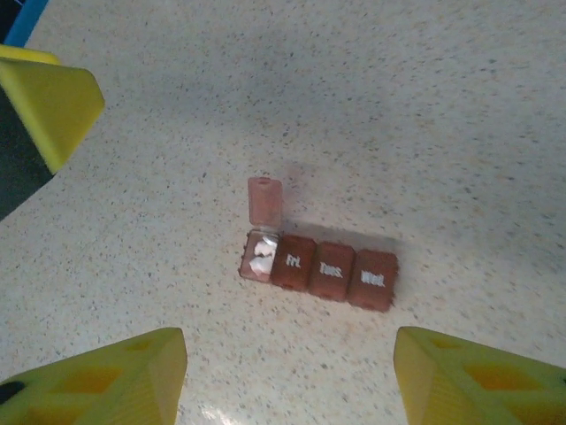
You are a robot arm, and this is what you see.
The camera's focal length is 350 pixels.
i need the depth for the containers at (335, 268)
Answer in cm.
23.9 centimetres, roughly.
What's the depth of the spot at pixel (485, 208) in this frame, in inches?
It's about 9.4 inches away.
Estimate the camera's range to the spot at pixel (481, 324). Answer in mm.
Somewhere near 221 millimetres.
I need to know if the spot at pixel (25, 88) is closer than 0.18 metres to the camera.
yes
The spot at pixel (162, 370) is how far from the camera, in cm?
7.7 centimetres.
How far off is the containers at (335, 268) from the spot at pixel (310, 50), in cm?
I'd say 20.9 centimetres.
